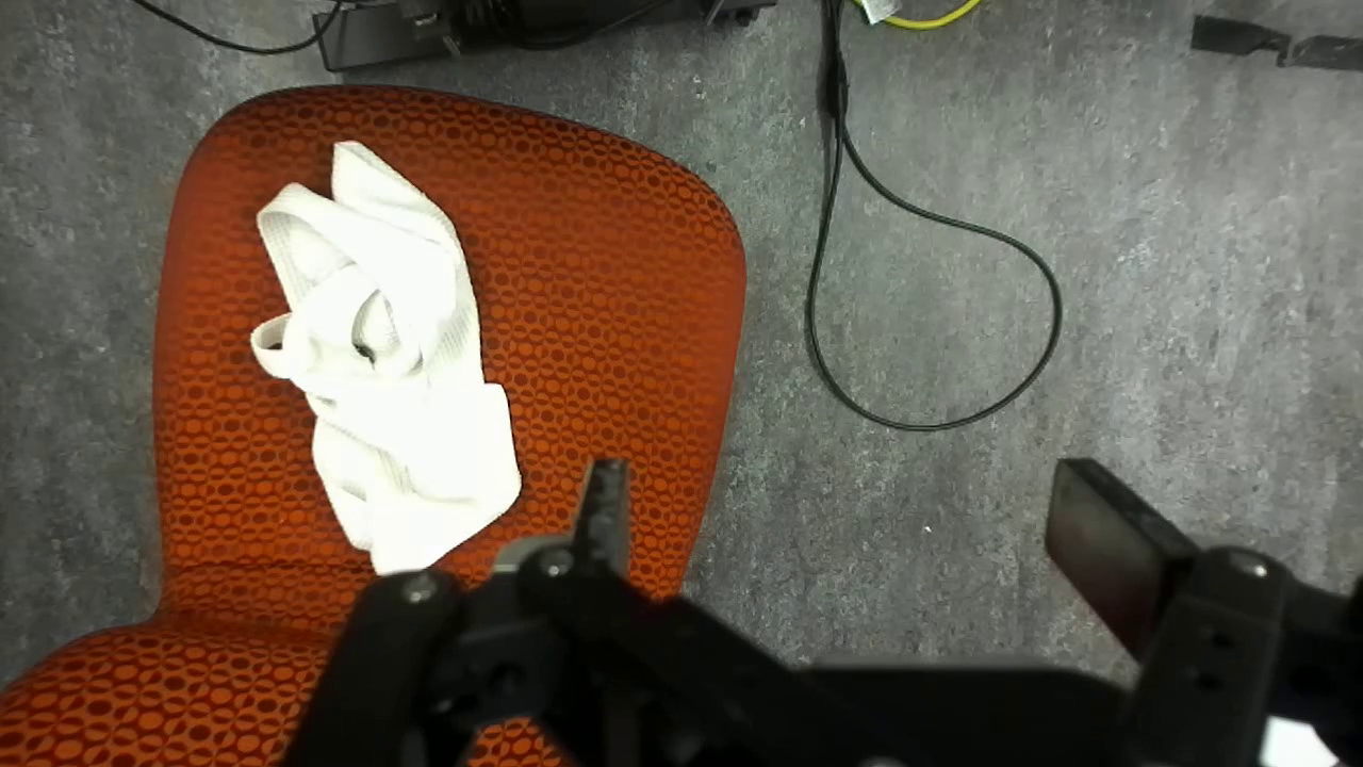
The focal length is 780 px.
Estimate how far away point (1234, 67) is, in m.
1.24
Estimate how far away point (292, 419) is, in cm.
68.8
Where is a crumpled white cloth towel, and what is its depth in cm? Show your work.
Location: (437, 436)
Edges: (301, 186), (476, 532)
Span in pixels = √((476 - 301)² + (532 - 186)²) = 388 px
Real span ≈ 32.5 cm
Distance = focal length × real span / span in pixels = 780 × 32.5 / 388 = 65.3 cm
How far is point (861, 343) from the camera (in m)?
1.25
